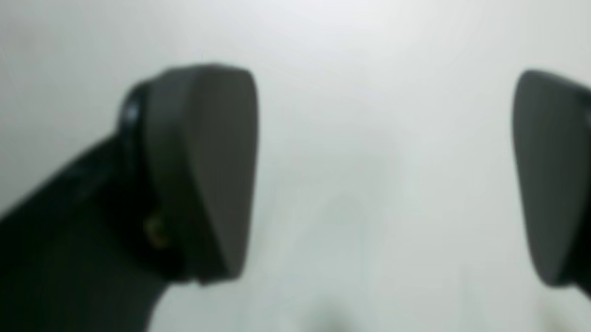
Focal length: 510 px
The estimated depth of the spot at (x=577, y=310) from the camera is 15.9 cm.
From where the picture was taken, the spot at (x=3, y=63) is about 21.9 cm away.
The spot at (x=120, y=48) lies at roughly 21.0 cm from the camera.
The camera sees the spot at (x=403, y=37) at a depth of 18.8 cm.
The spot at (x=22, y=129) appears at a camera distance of 21.2 cm.
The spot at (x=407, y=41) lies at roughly 18.8 cm from the camera.
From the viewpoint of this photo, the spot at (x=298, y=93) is 19.3 cm away.
